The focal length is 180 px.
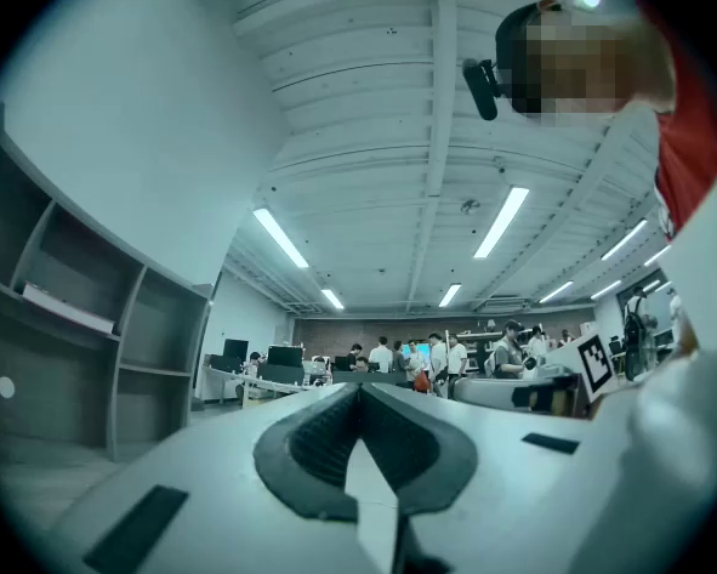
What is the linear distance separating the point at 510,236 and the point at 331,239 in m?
2.894

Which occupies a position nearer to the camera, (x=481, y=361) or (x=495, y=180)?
(x=495, y=180)

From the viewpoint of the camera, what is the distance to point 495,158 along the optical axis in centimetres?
141.1

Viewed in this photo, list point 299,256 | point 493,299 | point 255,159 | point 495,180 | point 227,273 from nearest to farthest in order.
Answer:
point 255,159, point 495,180, point 299,256, point 227,273, point 493,299

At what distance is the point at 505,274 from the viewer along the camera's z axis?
334.1 cm

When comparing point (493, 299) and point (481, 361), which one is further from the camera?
point (493, 299)

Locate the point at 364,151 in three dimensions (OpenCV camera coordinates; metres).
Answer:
(0.063, -1.347, 1.572)

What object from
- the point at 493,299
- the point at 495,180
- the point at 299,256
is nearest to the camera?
the point at 495,180

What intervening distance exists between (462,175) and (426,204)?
53.0 cm

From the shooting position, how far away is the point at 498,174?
1.568 meters

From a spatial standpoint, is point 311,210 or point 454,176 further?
point 311,210

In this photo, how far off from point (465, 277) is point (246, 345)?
4.575 m

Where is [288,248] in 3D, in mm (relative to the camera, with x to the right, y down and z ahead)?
(-924, -515, 2285)

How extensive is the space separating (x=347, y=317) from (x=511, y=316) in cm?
488.3

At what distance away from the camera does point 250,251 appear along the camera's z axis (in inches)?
113.60

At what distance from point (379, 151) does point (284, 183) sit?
1.126 m

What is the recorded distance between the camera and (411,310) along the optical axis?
191.25 inches

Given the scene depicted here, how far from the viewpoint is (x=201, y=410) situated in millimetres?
2051

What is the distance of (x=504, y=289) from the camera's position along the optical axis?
3971 millimetres

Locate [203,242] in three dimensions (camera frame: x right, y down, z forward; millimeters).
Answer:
(-681, -201, 647)

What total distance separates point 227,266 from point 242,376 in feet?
7.170

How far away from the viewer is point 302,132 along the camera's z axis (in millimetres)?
1384

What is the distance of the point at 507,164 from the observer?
142.9 centimetres
